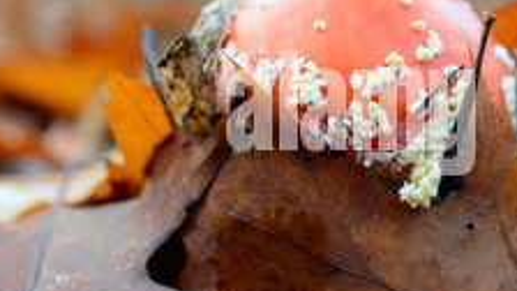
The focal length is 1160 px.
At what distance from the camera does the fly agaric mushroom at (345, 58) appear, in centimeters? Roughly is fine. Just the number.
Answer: 20
